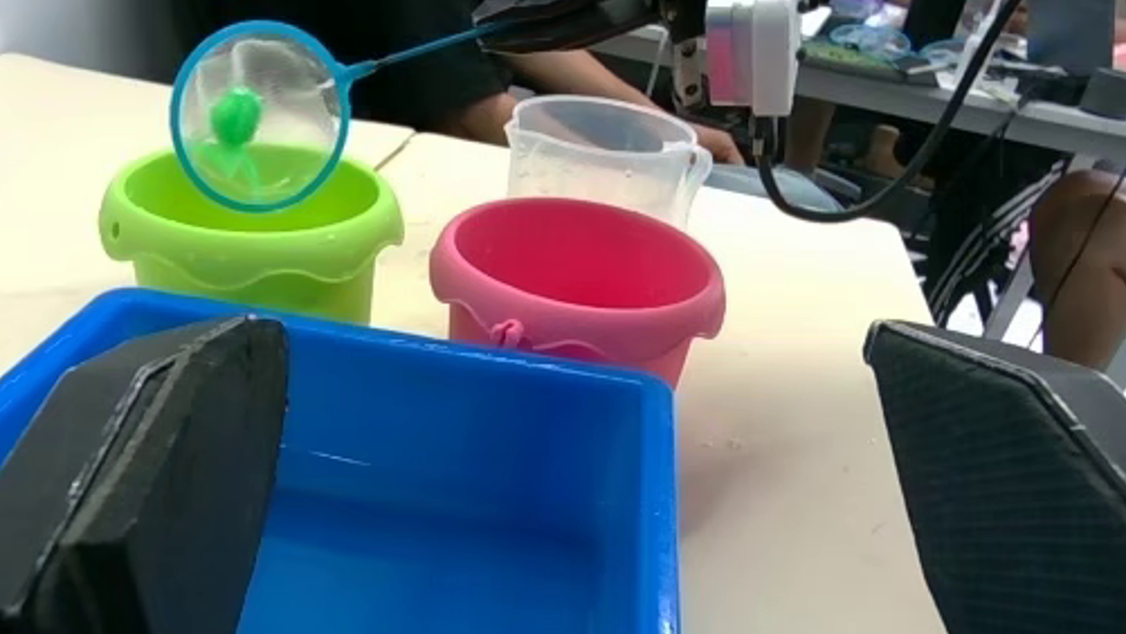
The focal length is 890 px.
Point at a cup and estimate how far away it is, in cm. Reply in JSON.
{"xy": [601, 154], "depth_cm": 44.2}
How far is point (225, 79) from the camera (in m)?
0.363
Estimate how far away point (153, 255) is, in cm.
34.2
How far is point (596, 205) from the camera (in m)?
0.412
